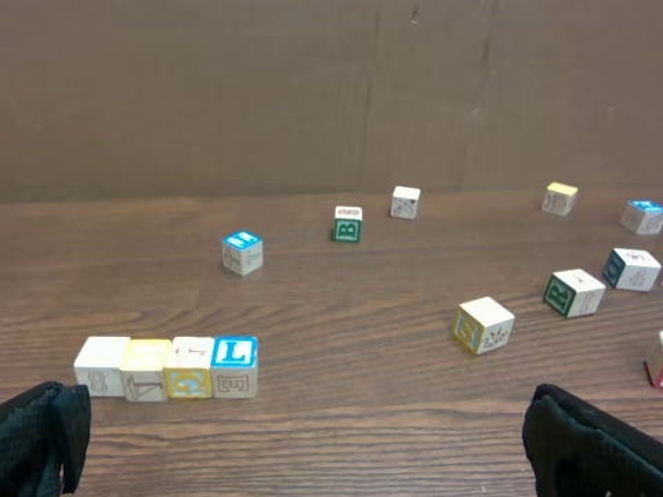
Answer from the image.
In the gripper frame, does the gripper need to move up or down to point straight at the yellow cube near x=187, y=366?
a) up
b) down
b
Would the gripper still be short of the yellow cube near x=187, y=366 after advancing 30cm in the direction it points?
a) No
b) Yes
a
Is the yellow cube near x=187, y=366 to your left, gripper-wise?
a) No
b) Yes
b
